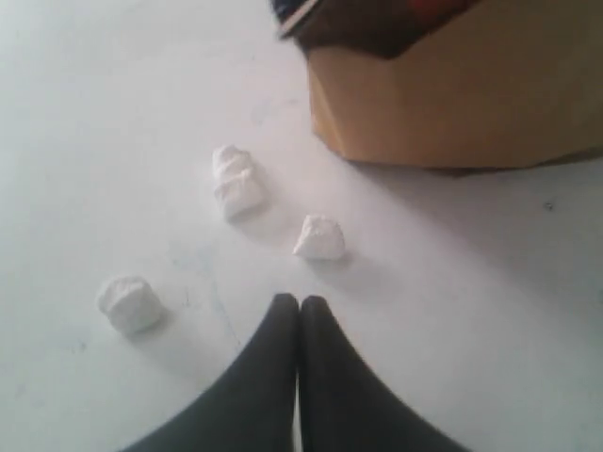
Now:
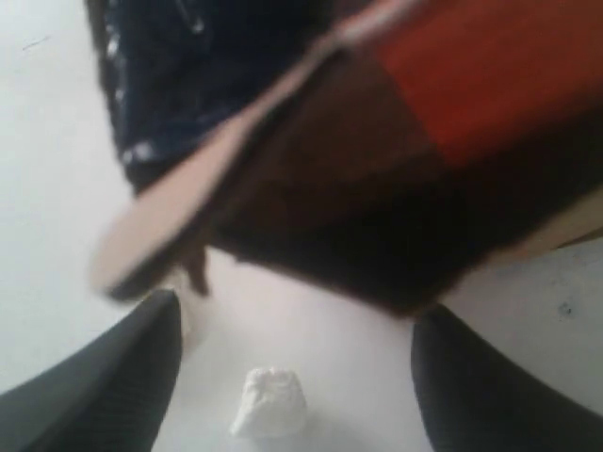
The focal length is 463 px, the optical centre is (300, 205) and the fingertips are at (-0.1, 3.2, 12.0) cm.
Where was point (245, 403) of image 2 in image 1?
[303, 234]
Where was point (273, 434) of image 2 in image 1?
[321, 257]
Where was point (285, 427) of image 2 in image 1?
[329, 251]
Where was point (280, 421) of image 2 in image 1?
[326, 246]
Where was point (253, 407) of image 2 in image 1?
[309, 235]
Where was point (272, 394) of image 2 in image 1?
[322, 229]
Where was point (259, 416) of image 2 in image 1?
[312, 242]
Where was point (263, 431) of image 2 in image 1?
[315, 253]
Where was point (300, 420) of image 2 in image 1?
[339, 248]
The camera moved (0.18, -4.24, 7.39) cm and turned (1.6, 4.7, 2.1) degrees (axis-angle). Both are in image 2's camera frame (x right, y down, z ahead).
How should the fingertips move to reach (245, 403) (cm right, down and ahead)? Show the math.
In image 1: (303, 234)
Lens distortion: small
Corrected for the turn = (303, 234) rotated by (-1.6, -4.7, -2.1) degrees = (266, 248)
Shift in y = 248 - 403 = -155 px
Pixels from centre = 248 - 205 = 43 px
Depth = (focal length * move down - pixels from centre * move ahead) / shift = (463 * (-4.24) - 43 * 7.39) / (-155) = (-1963.12 - 317.77) / (-155) = -2280.89 / (-155) = 14.7 cm
Right of the camera = (x - centre x) * depth / focal length = (245 - 300) * 14.7 / 463 = -1.7 cm
Down from the camera = (y - centre y) * depth / focal length = (403 - 205) * 14.7 / 463 = 6.3 cm
From the fingertips = (right, down, depth) - fingertips = (-1.7, 6.3, 14.7) - (-0.1, 3.2, 12.0) = (-1.6, 3.1, 2.7) cm
Between the fingers? no
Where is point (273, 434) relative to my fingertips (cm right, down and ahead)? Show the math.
In image 1: (321, 257)
Lens distortion: small
Corrected for the turn = (321, 257) rotated by (-1.6, -4.7, -2.1) degrees = (285, 270)
Shift in y = 270 - 434 = -164 px
Pixels from centre = 270 - 205 = 65 px
Depth = (focal length * move down - pixels from centre * move ahead) / shift = (463 * (-4.24) - 65 * 7.39) / (-164) = (-1963.12 - 480.35) / (-164) = -2443.47 / (-164) = 14.9 cm
Right of the camera = (x - centre x) * depth / focal length = (273 - 300) * 14.9 / 463 = -0.9 cm
Down from the camera = (y - centre y) * depth / focal length = (434 - 205) * 14.9 / 463 = 7.4 cm
From the fingertips = (right, down, depth) - fingertips = (-0.9, 7.4, 14.9) - (-0.1, 3.2, 12.0) = (-0.8, 4.2, 2.9) cm
Between the fingers? no
